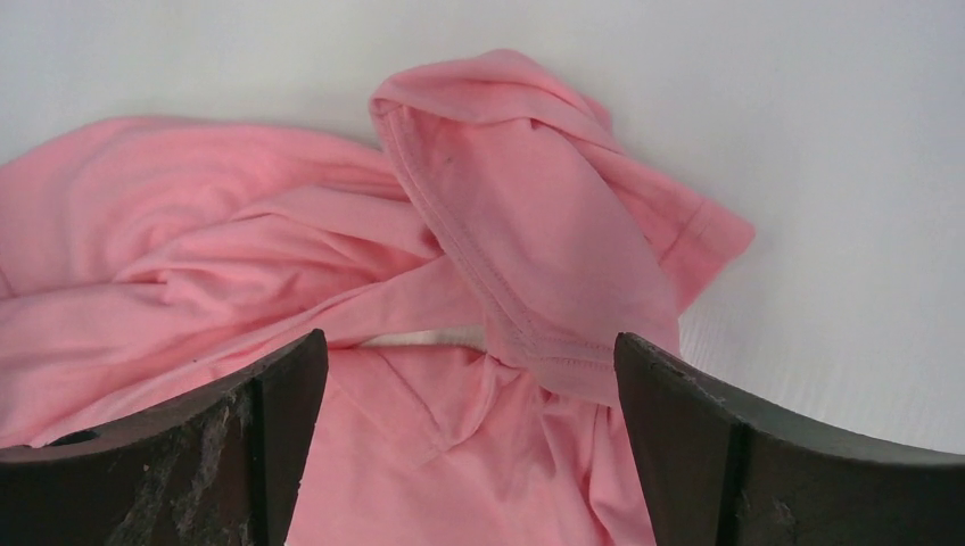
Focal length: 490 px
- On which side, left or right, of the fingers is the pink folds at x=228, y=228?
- Going by the photo, left.
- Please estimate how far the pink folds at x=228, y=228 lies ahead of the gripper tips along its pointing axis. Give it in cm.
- 8.8 centimeters forward.
